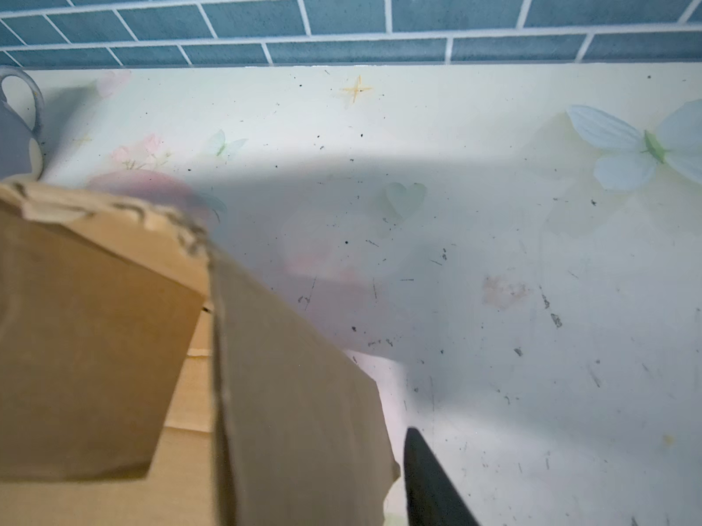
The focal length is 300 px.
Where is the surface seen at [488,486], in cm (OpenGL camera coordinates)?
(7.9, -12.0, -16.8)

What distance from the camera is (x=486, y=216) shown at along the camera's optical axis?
0.24 metres

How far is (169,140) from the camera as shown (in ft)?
1.10

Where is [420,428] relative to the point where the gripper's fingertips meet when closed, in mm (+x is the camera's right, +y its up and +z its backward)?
(45, -44, -90)

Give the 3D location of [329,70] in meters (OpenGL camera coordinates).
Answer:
(-0.024, 0.204, -0.343)

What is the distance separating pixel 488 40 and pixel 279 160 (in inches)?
9.54

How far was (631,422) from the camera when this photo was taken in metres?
0.17

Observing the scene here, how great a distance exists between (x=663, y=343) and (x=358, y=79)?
0.33 m

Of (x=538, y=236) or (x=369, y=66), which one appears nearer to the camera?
(x=538, y=236)

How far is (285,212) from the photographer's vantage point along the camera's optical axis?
0.27m

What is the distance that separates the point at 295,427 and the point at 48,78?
0.65 m

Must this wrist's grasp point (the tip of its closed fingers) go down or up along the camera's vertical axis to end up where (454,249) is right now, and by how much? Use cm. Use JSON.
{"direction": "up", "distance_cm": 6.3}

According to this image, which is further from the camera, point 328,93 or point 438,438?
point 328,93

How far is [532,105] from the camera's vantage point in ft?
0.90

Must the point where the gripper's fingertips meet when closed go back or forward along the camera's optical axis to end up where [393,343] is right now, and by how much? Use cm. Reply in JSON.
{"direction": "forward", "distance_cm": 11.4}

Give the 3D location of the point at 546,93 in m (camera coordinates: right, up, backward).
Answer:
(0.176, 0.143, -0.276)

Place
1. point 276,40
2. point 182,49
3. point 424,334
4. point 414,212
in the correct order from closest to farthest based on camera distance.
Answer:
point 424,334 → point 414,212 → point 276,40 → point 182,49

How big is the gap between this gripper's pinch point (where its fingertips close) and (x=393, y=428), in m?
0.11

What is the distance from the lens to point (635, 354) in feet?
0.60

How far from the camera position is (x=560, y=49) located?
301 millimetres

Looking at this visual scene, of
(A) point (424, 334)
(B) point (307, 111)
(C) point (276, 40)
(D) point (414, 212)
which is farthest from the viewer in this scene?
(C) point (276, 40)

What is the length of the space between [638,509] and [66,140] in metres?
0.61

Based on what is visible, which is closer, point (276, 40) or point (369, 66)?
point (369, 66)

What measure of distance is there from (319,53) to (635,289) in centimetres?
37.7

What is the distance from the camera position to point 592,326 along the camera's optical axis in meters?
0.19

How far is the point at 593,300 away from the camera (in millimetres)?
200

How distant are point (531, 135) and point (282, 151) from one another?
0.751 ft
